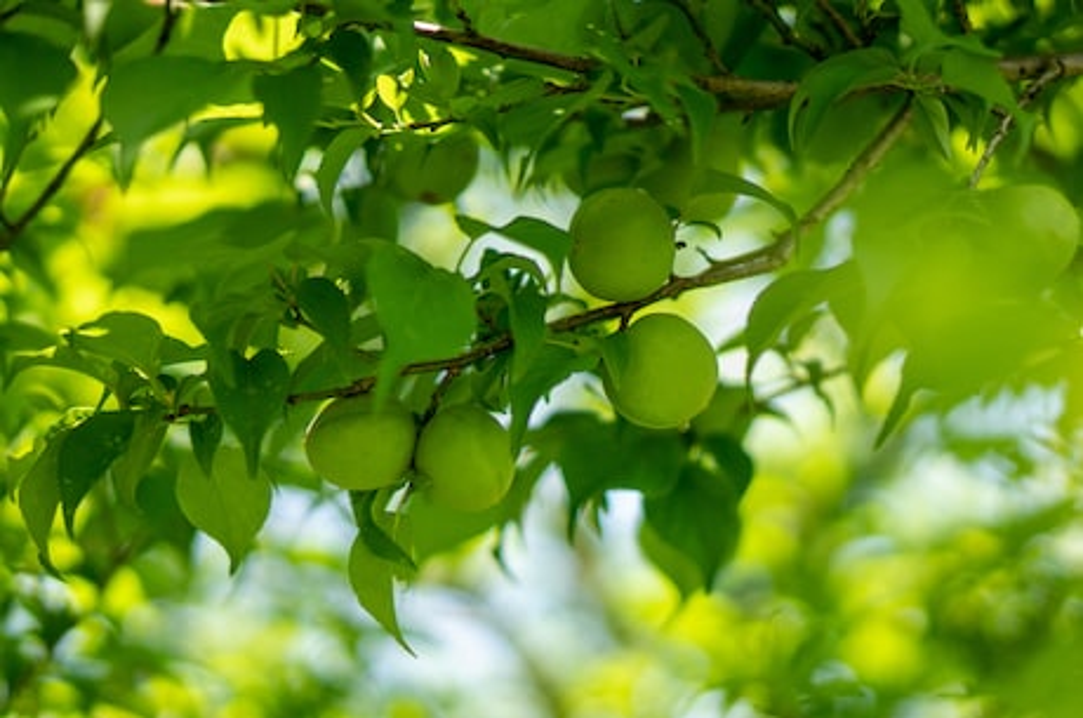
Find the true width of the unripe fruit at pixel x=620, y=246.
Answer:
About 4 centimeters, judging by the image.
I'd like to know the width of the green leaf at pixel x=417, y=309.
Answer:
Just about 3 centimeters.
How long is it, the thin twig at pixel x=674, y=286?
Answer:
It's 28 centimeters long.
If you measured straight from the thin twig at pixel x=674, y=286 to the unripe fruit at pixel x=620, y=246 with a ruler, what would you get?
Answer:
About 4 centimeters, straight-line.
